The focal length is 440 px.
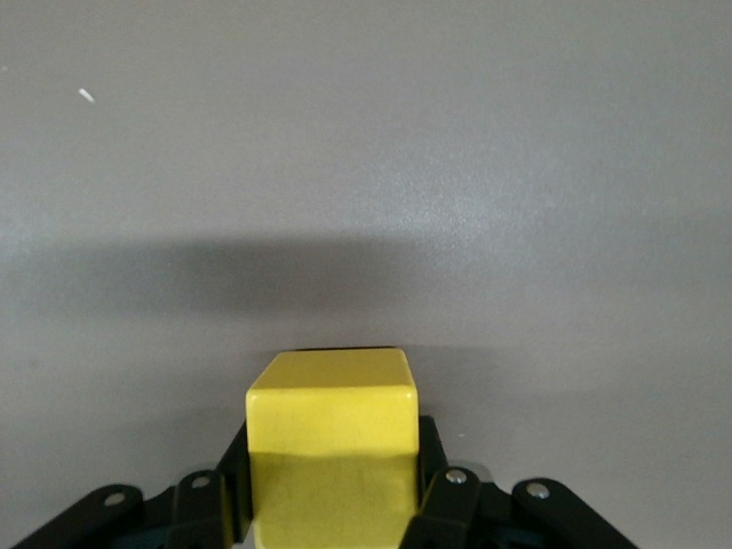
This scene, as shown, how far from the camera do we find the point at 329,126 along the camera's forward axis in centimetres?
16.9

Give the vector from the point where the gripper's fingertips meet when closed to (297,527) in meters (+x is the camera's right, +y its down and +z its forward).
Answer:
(-0.010, 0.014, -0.035)

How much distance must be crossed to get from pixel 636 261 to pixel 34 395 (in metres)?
0.247

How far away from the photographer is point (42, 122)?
169 mm

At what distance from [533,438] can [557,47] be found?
0.505 feet

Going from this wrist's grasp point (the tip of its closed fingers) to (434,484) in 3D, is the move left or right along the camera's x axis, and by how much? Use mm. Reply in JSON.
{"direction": "right", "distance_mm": 27}

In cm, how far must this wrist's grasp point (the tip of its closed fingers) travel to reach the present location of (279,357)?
3.7

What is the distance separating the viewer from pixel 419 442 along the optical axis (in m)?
0.131

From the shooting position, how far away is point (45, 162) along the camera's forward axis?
0.557 ft

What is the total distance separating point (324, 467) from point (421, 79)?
0.141 meters

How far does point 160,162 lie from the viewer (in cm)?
17.0

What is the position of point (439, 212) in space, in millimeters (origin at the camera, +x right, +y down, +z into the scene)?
(28, -25, 172)

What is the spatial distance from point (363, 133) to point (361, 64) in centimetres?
2.6

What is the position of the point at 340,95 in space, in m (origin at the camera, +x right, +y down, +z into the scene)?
(-0.011, -0.069, 0.168)

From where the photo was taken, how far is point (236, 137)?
0.169 m

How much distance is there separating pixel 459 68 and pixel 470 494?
0.146 m

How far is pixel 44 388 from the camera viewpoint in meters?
0.177

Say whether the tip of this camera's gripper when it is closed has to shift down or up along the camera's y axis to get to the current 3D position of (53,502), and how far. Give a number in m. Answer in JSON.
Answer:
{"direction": "down", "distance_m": 0.033}

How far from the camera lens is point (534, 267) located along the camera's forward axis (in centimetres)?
17.4

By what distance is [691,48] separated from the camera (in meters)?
0.168

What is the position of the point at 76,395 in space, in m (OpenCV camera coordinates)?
(-0.118, 0.048, 0.177)

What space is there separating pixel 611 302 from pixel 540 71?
0.309ft
